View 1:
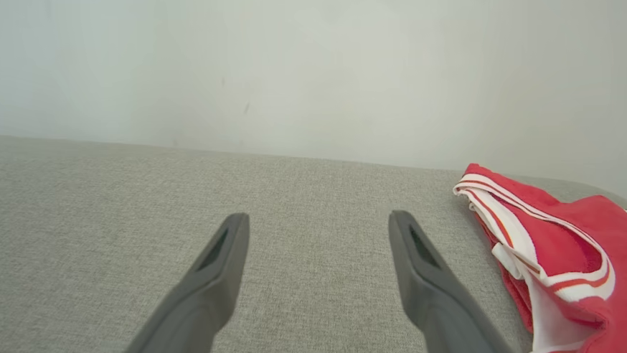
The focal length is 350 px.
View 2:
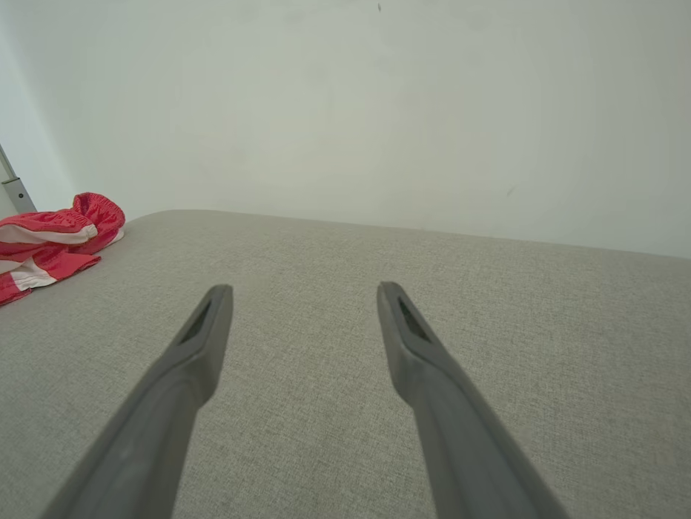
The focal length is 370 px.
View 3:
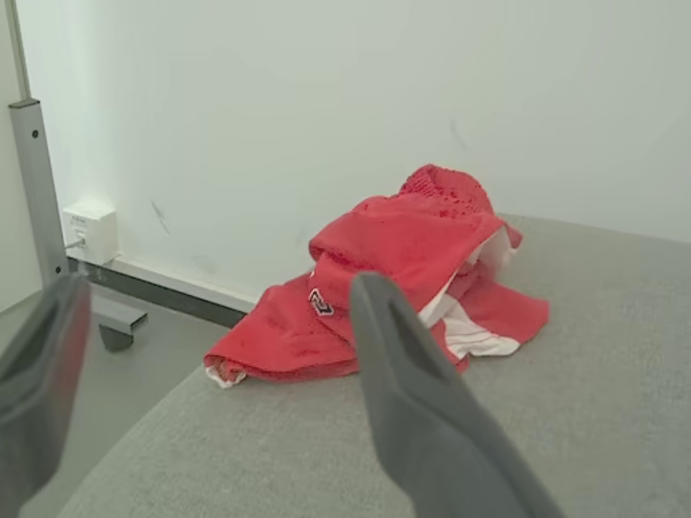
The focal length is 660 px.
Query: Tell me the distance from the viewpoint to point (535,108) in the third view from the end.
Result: 476 mm
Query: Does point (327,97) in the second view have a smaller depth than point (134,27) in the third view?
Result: Yes
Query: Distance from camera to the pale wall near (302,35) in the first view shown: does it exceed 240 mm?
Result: Yes
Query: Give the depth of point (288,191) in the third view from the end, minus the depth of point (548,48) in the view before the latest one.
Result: -129 mm
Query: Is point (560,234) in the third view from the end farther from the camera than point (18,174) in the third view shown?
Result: No
